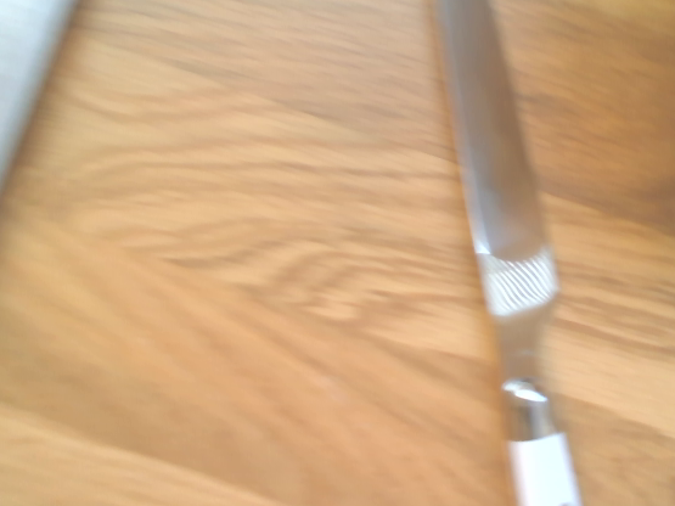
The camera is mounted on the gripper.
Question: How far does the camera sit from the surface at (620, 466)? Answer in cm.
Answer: 20.9

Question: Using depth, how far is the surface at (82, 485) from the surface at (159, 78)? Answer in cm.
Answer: 12.0

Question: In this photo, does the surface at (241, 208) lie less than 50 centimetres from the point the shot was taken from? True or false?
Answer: true

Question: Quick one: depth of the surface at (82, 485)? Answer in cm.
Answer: 21.8

